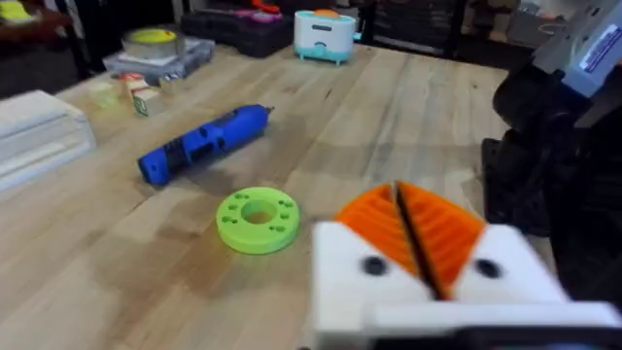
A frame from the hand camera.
Give the depth of the spot at pixel (x=109, y=207) relative to the camera. I need it in cm. -> 39.8
Which is nearer to the camera, would you say: the blue screwdriver near (x=203, y=144) or the spot at pixel (x=570, y=83)? -> spot at pixel (x=570, y=83)
Range to the spot at pixel (x=212, y=267), in cm? -> 34.2
How far back from the lens is the spot at pixel (x=327, y=87), in cm? -> 69.4
Tell me the distance from the camera to the spot at pixel (x=485, y=31). I need it in cm. -> 154.7
